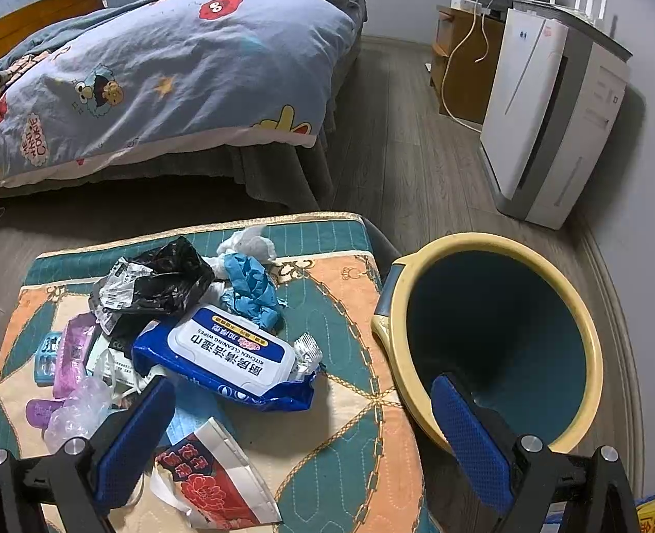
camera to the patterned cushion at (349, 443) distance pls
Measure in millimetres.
about 226 millimetres
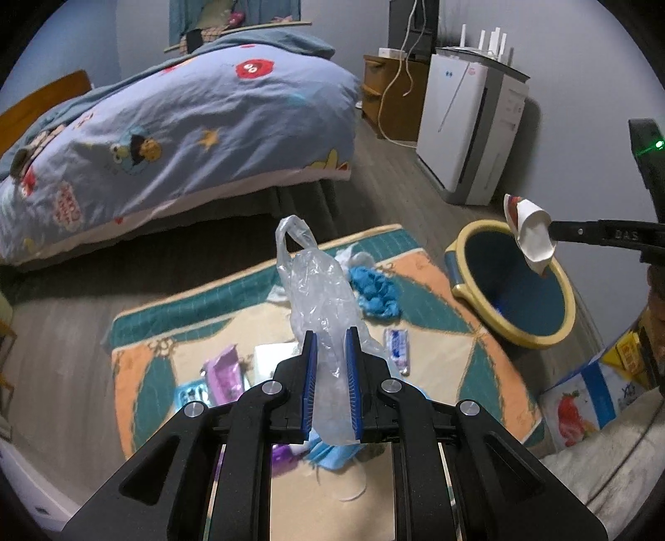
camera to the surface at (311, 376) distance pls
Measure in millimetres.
about 87 millimetres
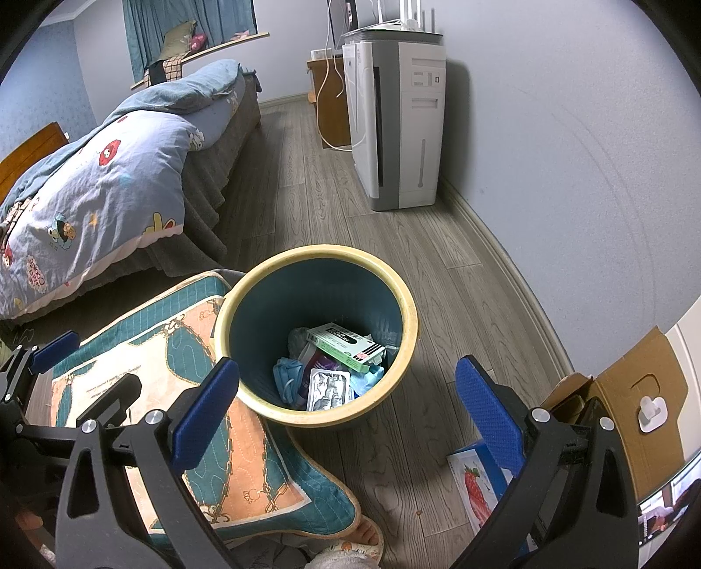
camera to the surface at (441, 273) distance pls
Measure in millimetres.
about 696 millimetres
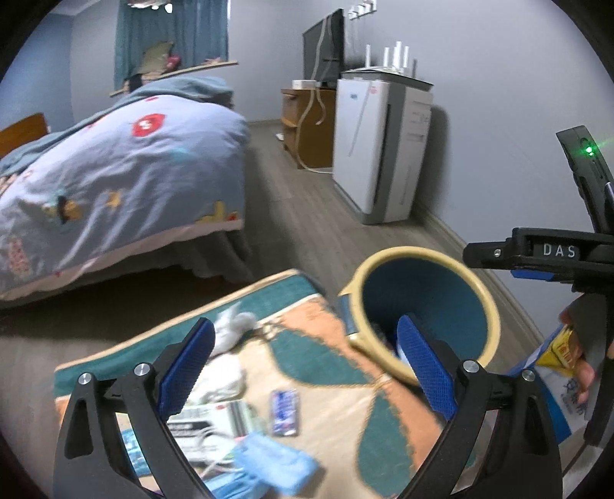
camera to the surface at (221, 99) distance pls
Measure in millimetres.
about 507 millimetres
